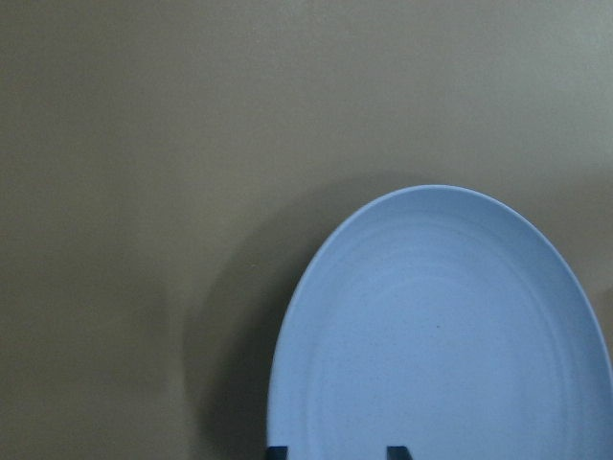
The surface at (x=186, y=340) has a depth from the camera of 200 millimetres.
The surface at (x=557, y=94) has a depth from the camera of 319 millimetres.
The surface at (x=76, y=80) has a depth from the camera of 186 millimetres.
The surface at (x=325, y=195) has a depth from the camera of 234 millimetres.
